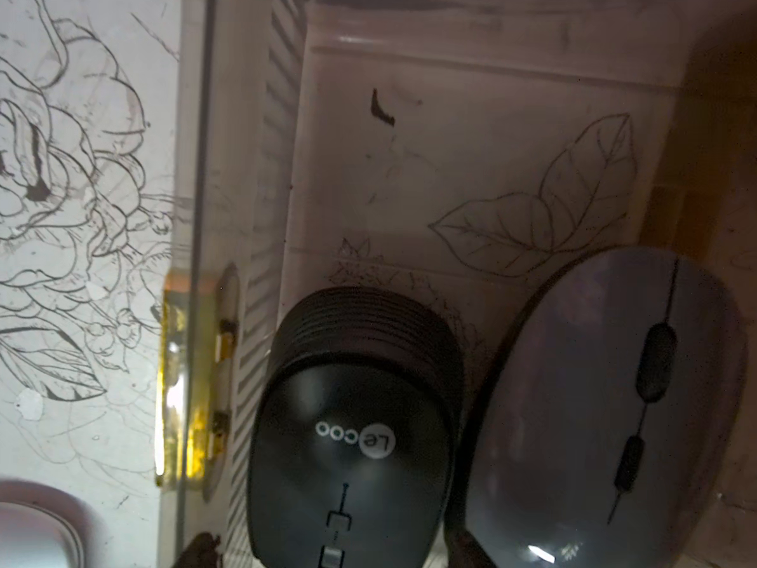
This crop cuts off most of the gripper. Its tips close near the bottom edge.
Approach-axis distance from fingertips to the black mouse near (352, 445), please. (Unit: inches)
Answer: 0.8 inches
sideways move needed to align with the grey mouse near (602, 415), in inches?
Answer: Right: 2.6 inches
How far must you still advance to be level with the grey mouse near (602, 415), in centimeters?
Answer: 2.2 centimeters
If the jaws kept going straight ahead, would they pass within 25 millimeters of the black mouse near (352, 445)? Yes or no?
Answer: Yes
